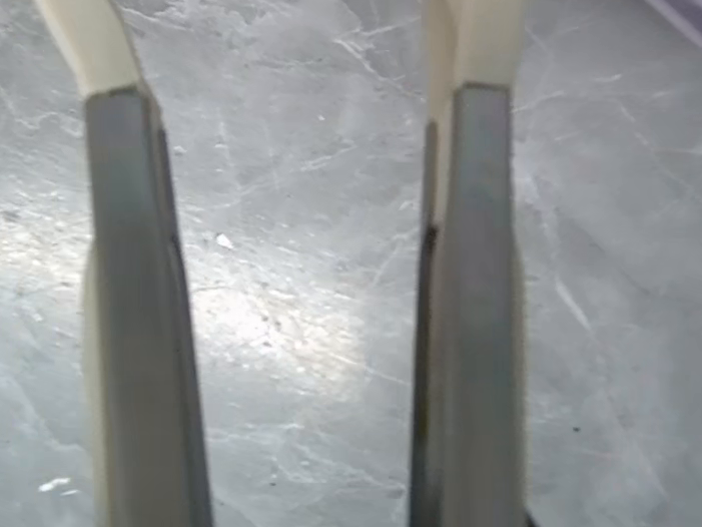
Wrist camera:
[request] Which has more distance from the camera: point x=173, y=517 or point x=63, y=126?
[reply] Point x=63, y=126 is farther.
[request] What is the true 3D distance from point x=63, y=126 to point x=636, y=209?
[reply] I get 194 millimetres.
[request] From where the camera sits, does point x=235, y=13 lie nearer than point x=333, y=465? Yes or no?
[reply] yes
